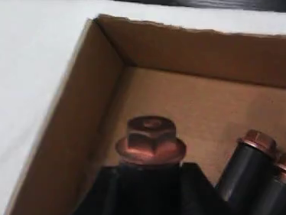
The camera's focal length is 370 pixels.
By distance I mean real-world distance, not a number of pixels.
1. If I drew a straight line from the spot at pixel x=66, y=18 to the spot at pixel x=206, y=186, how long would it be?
207 mm
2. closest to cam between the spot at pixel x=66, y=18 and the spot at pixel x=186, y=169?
The spot at pixel x=186, y=169
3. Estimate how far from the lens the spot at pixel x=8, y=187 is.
235 mm
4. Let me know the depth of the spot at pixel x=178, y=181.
107 mm
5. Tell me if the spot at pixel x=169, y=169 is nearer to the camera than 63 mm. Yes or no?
No
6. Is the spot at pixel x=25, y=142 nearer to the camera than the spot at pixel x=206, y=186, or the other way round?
The spot at pixel x=206, y=186
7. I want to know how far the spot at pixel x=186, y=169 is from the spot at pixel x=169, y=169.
12 mm
